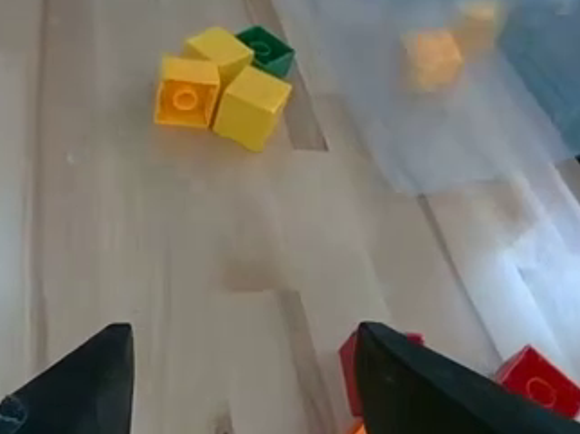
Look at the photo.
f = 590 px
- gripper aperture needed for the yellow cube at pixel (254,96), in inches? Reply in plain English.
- 1.3 inches
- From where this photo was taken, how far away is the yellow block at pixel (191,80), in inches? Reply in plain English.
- It's roughly 12.3 inches from the lens.
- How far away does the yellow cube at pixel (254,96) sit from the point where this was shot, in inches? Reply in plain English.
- The camera is 12.5 inches from the yellow cube at pixel (254,96).
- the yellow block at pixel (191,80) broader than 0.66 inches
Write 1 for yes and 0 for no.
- 1
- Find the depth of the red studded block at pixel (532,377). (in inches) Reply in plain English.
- 9.8 inches or so.
